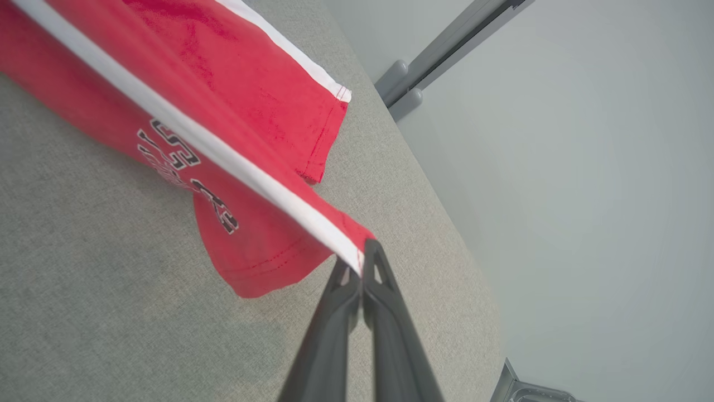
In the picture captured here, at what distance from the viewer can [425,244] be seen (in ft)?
1.16

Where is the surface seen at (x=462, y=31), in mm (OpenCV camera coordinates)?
(199, -366, 514)

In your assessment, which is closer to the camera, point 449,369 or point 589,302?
point 449,369

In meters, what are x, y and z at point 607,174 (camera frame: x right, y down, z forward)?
(0.435, -0.086, 0.468)

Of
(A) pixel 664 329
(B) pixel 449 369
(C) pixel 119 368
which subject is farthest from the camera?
(A) pixel 664 329

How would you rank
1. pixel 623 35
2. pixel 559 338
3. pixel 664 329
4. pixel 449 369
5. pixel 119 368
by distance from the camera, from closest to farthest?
1. pixel 119 368
2. pixel 449 369
3. pixel 623 35
4. pixel 664 329
5. pixel 559 338

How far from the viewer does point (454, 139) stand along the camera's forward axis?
2.066 feet

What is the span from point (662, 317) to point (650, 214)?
0.750ft

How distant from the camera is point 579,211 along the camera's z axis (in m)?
0.53

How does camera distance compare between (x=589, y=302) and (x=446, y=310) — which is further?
(x=589, y=302)

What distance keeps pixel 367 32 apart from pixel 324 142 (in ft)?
1.66

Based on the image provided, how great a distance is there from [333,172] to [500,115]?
426 mm

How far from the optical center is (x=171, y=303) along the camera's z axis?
19.8cm

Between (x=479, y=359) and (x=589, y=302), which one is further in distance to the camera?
(x=589, y=302)

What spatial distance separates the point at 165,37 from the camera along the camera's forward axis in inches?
8.65

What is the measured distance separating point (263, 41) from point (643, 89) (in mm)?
530

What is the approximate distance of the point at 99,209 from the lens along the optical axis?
0.19 m

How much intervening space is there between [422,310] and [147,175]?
0.976 ft

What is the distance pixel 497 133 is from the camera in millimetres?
561

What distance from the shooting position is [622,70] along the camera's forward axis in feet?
1.28

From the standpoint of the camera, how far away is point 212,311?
0.21 meters

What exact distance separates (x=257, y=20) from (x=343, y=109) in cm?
12.0

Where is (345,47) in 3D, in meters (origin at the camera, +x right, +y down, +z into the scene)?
(-0.017, -0.241, 0.372)
